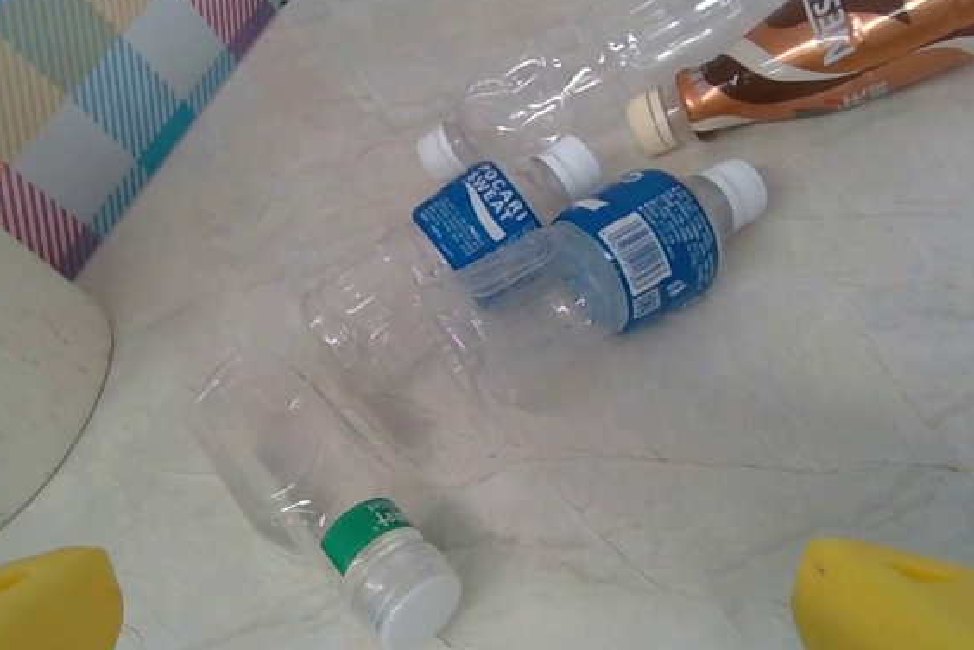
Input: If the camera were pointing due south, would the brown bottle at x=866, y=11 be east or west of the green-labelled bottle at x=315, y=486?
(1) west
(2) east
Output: (1)
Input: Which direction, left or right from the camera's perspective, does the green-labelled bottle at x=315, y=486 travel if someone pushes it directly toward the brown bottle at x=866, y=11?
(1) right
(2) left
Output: (1)
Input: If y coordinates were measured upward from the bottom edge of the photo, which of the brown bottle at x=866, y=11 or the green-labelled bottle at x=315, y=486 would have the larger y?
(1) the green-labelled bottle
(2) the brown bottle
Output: (2)
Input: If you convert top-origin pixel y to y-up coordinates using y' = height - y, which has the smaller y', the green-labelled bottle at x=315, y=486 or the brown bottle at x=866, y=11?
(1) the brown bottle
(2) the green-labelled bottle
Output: (2)
